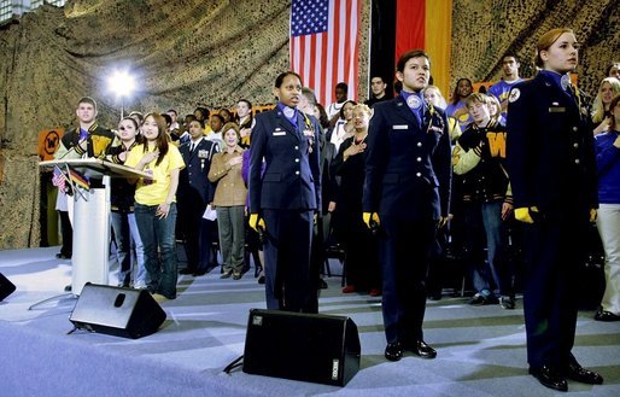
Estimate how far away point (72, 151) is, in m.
5.488
